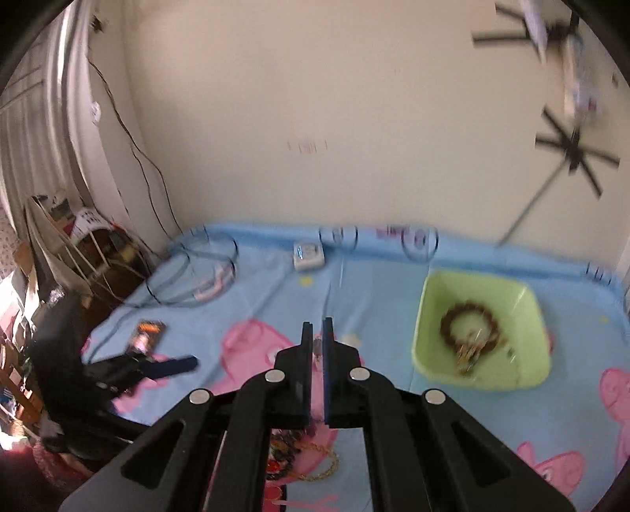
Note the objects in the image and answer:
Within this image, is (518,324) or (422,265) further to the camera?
(422,265)

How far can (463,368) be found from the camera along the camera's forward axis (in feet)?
0.761

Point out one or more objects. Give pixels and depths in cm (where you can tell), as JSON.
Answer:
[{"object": "brown beaded bracelet", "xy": [469, 327]}, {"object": "green tray", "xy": [433, 315], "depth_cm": 30.2}]

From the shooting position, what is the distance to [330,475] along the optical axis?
0.584 feet

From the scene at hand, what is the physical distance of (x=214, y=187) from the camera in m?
0.565

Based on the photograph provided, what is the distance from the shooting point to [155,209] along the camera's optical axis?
64.9 centimetres

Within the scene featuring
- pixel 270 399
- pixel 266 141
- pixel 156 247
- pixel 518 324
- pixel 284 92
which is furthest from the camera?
pixel 156 247

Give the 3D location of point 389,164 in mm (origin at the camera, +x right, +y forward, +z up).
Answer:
(125, 375, 181)

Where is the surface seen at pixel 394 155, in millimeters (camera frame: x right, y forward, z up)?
(131, 362, 192)

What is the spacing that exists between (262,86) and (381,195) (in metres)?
0.316

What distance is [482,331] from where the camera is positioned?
0.851 ft

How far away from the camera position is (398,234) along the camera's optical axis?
41.8cm

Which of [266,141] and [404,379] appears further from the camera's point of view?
[266,141]

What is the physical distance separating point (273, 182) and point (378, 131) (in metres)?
0.248

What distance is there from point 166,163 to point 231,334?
568mm

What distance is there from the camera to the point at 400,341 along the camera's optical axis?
0.972ft

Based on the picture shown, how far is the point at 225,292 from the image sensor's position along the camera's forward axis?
0.446 m

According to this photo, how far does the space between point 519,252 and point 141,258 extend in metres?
1.000
